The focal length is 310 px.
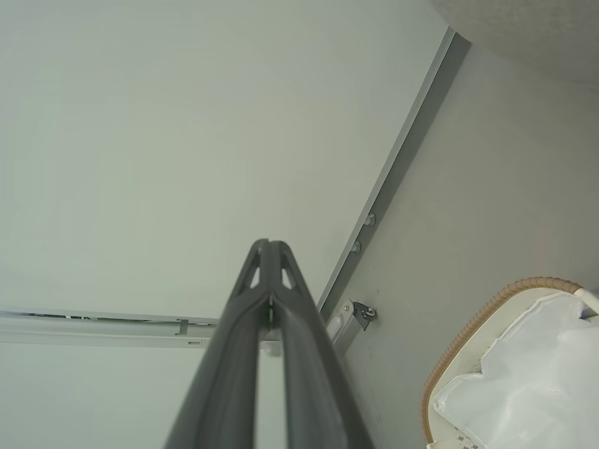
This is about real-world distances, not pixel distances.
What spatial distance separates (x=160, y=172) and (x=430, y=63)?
1.890ft

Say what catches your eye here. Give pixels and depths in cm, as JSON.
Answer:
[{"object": "basket", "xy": [472, 323], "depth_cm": 39.4}]

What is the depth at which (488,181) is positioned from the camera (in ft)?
1.846

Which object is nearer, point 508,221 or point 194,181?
point 508,221

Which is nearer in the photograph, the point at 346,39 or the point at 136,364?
the point at 346,39

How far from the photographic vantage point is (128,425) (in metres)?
0.580

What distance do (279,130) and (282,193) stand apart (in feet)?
0.487

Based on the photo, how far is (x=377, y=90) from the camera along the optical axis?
619 millimetres

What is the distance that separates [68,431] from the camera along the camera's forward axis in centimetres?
53.1

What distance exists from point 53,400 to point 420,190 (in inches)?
35.57

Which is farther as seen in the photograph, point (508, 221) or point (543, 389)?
point (508, 221)

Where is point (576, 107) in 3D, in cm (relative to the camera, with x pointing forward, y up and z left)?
(44.6, 15.9, -37.6)

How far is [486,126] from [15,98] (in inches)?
32.93

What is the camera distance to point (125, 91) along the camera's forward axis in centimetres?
51.1

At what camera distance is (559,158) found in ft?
1.516

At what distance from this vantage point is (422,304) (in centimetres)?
66.5

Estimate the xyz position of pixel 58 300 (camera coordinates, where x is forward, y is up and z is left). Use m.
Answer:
(0.731, -0.205, 0.639)

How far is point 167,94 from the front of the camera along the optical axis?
0.533 meters
